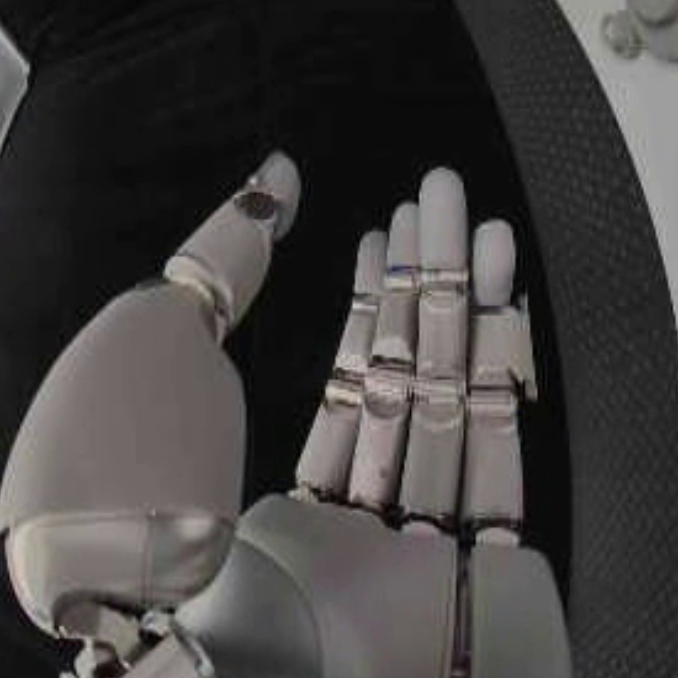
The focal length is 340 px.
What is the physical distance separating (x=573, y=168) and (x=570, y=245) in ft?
0.142

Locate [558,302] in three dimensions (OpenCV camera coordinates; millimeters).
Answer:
(172, -20, 238)

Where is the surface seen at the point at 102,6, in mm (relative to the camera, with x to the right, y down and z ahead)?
(-919, -1091, 872)

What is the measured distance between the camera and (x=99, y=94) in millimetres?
752

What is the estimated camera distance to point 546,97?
21.2 centimetres

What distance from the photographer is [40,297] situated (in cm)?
63.5

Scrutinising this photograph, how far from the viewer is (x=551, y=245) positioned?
23.9cm

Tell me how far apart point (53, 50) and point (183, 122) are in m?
1.190

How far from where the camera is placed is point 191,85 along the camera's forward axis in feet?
2.176

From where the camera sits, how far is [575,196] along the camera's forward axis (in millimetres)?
202

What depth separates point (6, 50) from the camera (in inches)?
33.42

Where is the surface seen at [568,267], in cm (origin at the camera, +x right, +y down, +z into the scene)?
(17.1, -3.8, 22.2)

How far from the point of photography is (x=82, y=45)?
871 mm

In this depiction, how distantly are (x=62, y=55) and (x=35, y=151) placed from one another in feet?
1.566

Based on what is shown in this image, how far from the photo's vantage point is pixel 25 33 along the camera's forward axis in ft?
2.909
